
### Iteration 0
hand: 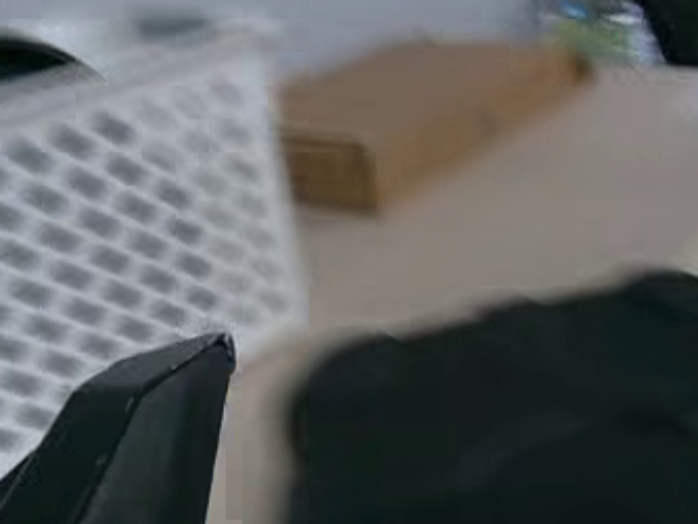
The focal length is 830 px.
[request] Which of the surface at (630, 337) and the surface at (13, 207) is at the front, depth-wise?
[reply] surface at (13, 207)
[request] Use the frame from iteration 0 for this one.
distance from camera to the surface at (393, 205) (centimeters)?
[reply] 52.5
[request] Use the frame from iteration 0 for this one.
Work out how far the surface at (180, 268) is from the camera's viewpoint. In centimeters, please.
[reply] 31.5

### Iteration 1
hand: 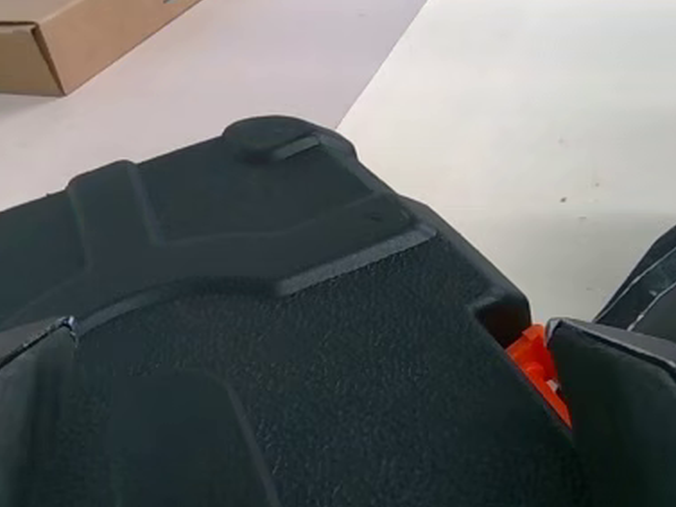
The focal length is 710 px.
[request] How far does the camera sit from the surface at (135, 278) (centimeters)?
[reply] 13.9

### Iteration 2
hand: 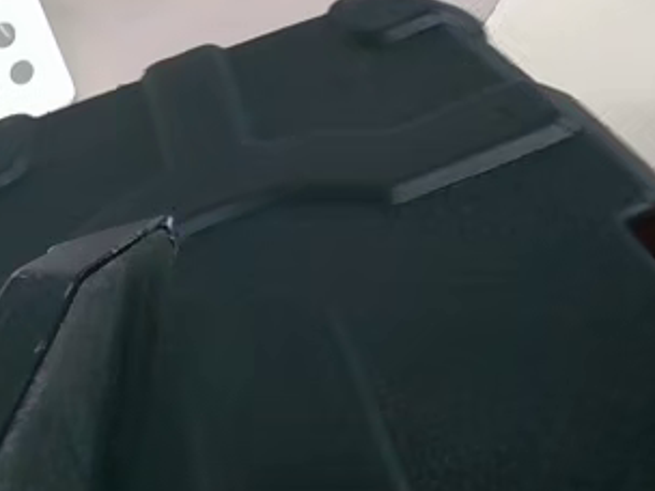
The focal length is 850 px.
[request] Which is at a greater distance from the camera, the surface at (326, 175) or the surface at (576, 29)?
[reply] surface at (576, 29)
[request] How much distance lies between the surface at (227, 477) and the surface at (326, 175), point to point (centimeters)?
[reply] 6.2
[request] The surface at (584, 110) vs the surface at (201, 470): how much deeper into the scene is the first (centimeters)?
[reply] 4.5
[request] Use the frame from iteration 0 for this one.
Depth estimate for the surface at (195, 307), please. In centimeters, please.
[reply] 32.1

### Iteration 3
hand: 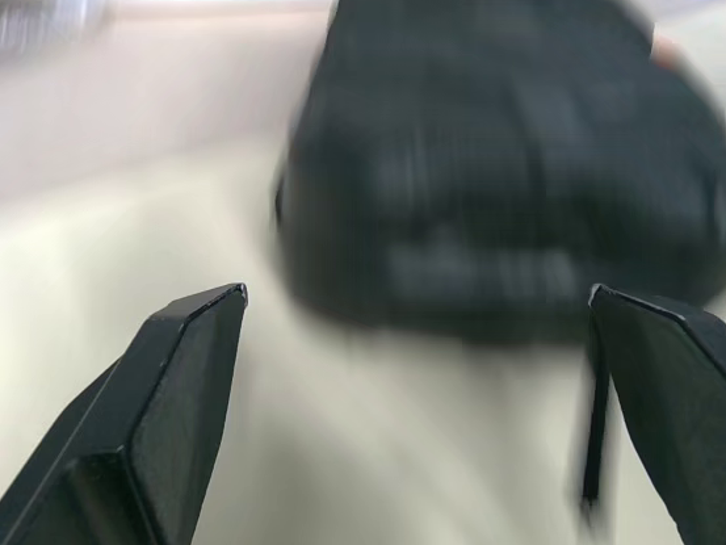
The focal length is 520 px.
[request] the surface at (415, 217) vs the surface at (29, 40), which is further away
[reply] surface at (29, 40)
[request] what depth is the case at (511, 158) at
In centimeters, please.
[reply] 12.7
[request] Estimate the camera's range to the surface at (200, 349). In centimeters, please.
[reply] 8.0
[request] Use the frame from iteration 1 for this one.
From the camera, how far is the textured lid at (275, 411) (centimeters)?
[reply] 10.5
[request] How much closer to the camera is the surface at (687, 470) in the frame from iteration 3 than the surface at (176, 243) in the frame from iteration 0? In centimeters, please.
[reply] 24.3
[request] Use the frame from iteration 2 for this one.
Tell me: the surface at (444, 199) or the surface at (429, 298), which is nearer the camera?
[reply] surface at (429, 298)
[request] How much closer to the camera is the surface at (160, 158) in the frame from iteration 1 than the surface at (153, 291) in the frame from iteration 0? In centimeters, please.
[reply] 12.9
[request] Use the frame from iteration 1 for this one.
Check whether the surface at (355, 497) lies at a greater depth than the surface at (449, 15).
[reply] No.
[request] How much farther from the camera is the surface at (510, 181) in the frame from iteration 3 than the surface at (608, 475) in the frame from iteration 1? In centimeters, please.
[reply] 3.9
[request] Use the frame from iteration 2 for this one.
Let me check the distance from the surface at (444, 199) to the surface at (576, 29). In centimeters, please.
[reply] 17.3
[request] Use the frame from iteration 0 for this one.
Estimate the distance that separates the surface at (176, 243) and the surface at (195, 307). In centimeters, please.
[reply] 2.6
